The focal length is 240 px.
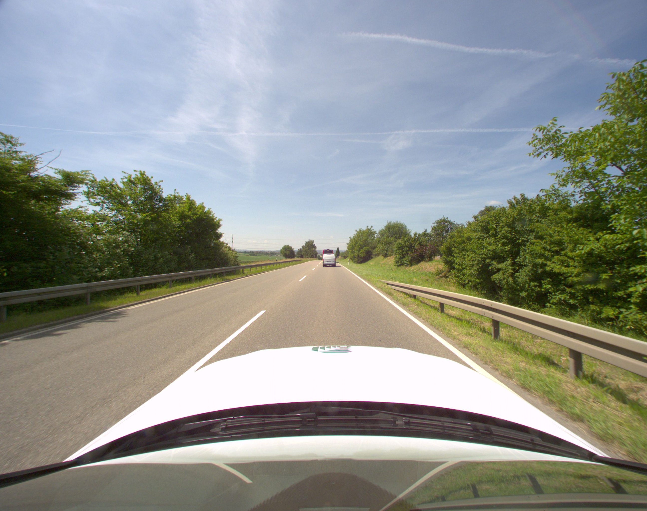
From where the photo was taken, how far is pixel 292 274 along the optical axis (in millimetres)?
19930

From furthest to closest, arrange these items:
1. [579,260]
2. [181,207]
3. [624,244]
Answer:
1. [181,207]
2. [579,260]
3. [624,244]

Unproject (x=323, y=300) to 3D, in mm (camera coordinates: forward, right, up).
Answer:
(8189, -147, -1547)

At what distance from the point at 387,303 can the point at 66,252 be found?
1224 cm

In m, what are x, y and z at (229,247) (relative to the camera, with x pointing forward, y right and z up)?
(26.32, -10.68, 0.74)

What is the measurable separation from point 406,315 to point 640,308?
5277 mm

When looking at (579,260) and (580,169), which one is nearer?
(580,169)

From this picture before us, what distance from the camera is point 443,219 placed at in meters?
47.1

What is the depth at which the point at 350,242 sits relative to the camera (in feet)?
170

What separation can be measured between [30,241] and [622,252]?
57.9ft

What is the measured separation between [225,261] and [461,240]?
64.1 feet

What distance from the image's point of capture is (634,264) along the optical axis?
5.46 m

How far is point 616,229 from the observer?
5254 mm

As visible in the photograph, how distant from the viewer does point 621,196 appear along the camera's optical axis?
5.71m

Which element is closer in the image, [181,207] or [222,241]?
[181,207]

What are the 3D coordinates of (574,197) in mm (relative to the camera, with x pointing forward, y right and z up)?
(6950, 7069, 1603)

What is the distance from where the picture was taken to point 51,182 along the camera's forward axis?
8.58 metres

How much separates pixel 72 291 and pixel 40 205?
375 centimetres

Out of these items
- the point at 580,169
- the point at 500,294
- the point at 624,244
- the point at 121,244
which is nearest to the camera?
the point at 624,244

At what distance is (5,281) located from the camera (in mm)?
7793

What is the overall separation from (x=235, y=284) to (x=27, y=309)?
7254 mm

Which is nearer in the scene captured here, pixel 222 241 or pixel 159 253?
pixel 159 253

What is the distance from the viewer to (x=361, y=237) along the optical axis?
54.3m
